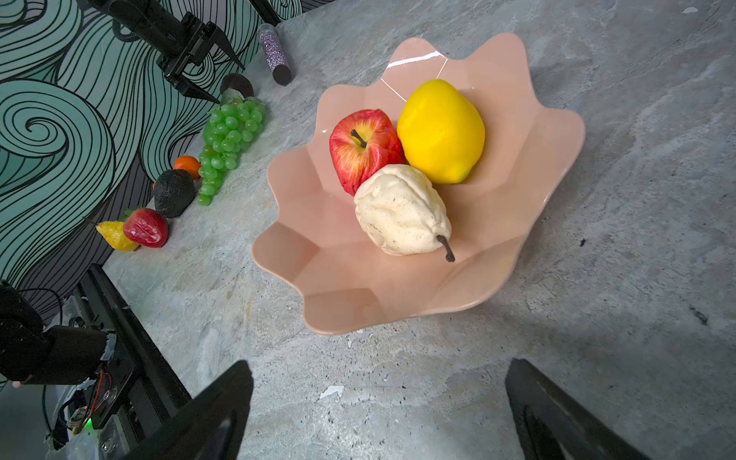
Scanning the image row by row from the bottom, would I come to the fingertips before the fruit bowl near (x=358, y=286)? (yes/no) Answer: yes
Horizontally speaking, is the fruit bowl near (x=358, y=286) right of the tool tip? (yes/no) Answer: no
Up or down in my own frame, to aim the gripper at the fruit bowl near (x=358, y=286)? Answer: down
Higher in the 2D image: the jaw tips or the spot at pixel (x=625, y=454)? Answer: the jaw tips
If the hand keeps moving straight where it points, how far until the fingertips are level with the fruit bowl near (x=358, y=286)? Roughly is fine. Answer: ~10 cm
